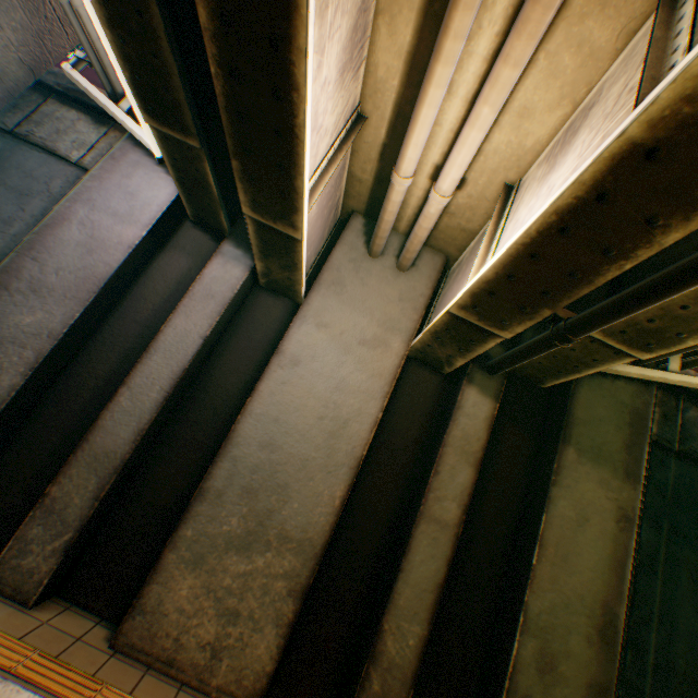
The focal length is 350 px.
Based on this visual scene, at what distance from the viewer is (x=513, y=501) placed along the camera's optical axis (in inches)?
180

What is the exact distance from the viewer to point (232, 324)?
4.79 m

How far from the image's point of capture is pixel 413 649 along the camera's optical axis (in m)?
3.62

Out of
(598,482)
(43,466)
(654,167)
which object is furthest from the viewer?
(598,482)

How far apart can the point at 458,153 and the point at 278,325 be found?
9.82 ft

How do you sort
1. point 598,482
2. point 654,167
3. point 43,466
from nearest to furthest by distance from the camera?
point 654,167 < point 43,466 < point 598,482

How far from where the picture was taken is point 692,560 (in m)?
5.16

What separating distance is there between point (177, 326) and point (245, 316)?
892mm

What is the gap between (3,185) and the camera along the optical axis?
5.47 meters

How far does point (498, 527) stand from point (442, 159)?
177 inches

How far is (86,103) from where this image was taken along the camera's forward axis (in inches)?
234

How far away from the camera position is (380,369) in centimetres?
451

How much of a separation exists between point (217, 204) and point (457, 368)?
3.95 m

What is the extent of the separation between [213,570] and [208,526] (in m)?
0.43

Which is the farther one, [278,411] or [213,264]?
[213,264]

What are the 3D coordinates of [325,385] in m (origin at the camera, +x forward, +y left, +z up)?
(4.34, 0.29, -0.45)

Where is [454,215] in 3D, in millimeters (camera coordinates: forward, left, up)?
(4469, -1348, 1711)

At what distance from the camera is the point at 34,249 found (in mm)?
4355

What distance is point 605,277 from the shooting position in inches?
92.0

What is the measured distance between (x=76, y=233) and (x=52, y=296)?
2.92ft

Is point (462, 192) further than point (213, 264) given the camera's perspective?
No

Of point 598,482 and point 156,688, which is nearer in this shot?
point 156,688

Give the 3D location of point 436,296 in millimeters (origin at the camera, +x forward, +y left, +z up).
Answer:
(5344, -1344, 810)
